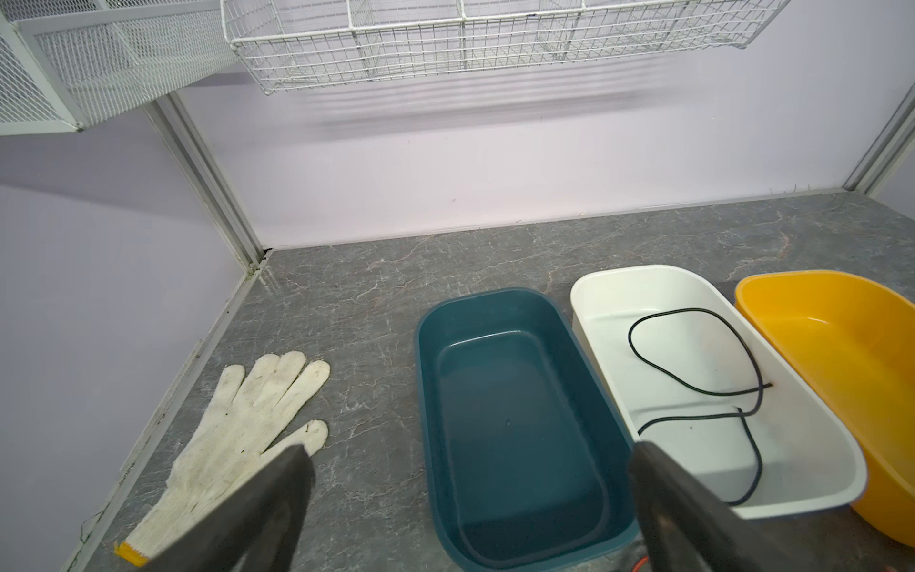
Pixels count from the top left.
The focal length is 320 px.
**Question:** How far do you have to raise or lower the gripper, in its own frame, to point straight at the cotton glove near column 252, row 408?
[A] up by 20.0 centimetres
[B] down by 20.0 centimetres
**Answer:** [B] down by 20.0 centimetres

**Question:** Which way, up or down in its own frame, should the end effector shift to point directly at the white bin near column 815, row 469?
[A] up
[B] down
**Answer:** [B] down

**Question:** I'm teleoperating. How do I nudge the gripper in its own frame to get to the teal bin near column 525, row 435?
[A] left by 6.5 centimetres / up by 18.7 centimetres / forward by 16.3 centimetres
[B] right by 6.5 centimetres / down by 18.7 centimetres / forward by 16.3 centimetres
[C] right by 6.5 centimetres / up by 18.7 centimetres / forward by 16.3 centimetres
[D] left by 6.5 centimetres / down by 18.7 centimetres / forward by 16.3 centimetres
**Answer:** [B] right by 6.5 centimetres / down by 18.7 centimetres / forward by 16.3 centimetres

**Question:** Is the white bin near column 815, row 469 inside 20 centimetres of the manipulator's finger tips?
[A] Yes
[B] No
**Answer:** [B] No

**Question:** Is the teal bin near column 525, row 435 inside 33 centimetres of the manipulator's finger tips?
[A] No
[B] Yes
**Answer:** [B] Yes

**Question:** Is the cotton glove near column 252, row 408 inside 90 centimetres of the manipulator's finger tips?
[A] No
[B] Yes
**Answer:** [B] Yes

